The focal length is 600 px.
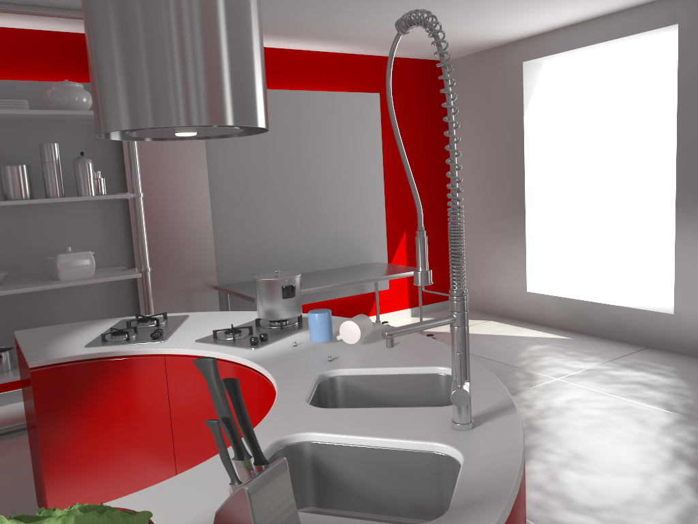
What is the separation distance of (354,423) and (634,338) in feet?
13.6

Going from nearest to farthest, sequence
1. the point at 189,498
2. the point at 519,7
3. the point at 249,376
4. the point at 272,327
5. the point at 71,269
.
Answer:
the point at 189,498
the point at 249,376
the point at 272,327
the point at 71,269
the point at 519,7

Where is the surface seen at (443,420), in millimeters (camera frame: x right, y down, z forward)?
(217, 365, 1393)

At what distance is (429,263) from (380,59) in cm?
211

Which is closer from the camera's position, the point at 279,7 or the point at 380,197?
the point at 279,7

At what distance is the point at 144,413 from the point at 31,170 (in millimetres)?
2528

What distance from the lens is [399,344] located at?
2050 millimetres

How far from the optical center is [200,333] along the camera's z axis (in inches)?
92.8

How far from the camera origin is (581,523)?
2.47 m

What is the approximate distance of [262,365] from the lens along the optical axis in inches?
74.8

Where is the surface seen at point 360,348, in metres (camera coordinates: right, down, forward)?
(0.04, 0.29, 2.02)

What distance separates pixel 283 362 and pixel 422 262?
721 mm

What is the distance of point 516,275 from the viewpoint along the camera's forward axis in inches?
229

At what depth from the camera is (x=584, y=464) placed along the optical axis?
9.68 feet

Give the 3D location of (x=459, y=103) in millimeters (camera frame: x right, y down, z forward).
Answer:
(1125, -1619, 6177)

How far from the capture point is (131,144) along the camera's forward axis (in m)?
4.01

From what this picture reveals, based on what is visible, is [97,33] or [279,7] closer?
[97,33]

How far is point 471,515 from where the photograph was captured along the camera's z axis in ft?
3.28

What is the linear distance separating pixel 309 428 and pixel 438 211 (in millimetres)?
5159

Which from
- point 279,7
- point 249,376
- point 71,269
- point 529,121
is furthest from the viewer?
point 529,121

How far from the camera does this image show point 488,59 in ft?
19.0

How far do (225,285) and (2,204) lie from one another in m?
1.70

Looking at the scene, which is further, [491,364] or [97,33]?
[491,364]
